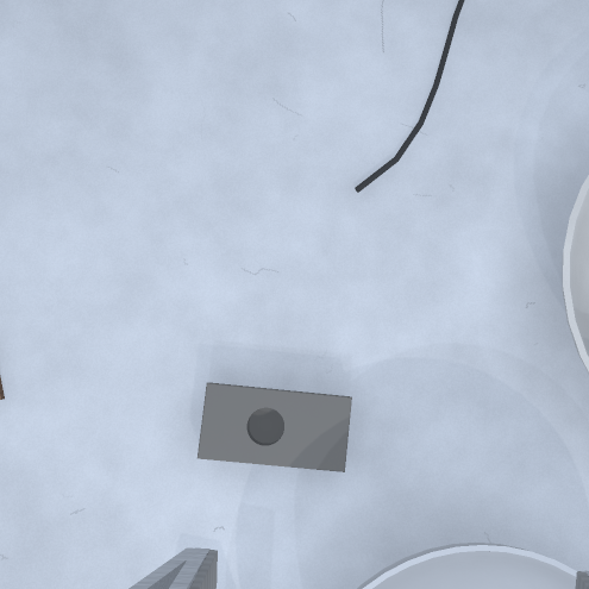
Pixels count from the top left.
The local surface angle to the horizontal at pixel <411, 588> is 45 degrees.
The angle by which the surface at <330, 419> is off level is 0 degrees.
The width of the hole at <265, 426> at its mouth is 0.016 m.
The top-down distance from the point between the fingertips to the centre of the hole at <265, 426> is 0.040 m.
